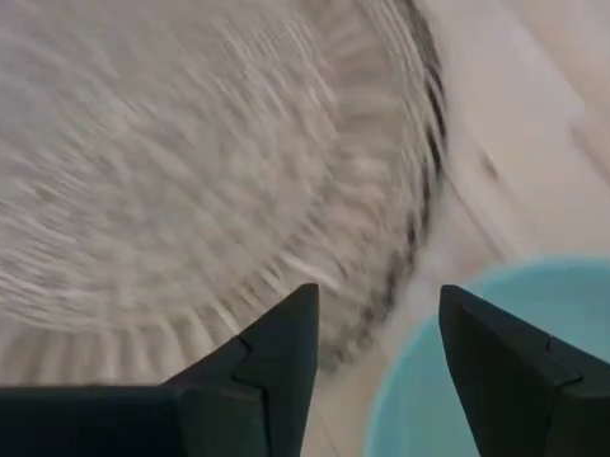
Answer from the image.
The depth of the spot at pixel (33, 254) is 22.9 cm.
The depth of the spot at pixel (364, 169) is 22.1 cm.
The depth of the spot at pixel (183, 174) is 23.3 cm.
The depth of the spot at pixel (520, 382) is 6.4 cm.
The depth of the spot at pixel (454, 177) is 22.3 cm.
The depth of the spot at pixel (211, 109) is 24.4 cm.
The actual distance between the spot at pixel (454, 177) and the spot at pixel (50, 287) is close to 22.1 cm.
